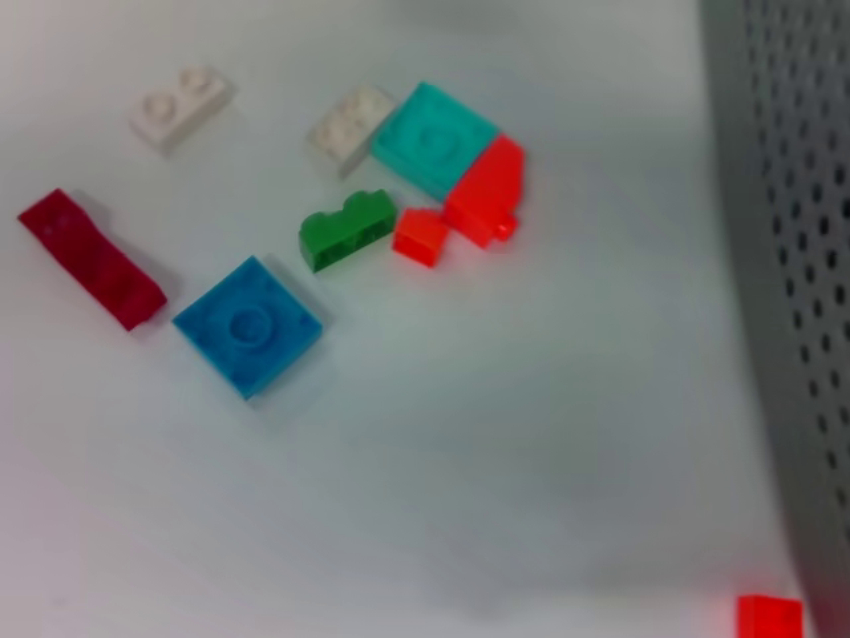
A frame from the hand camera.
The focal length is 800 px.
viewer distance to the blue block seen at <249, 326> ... 242 millimeters
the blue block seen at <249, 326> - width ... 30 millimeters
